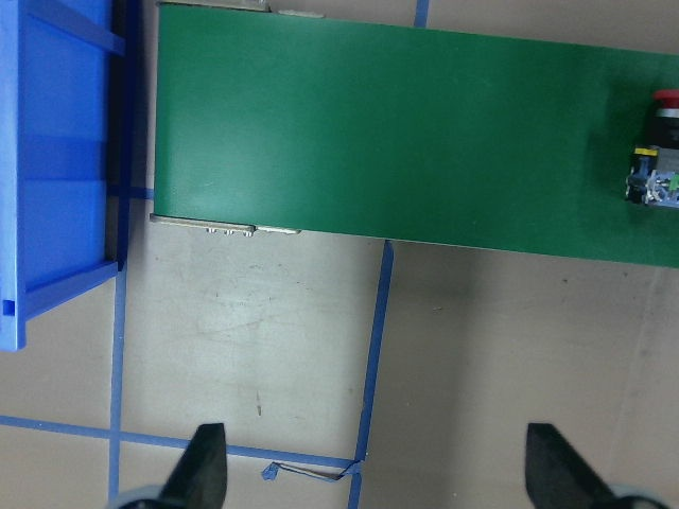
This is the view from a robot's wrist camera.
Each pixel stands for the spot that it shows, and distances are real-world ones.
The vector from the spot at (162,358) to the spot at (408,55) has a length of 341 mm.
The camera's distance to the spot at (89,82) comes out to 379 mm.
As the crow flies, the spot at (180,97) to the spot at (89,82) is 86 mm.
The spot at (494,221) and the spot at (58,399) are 433 mm apart.
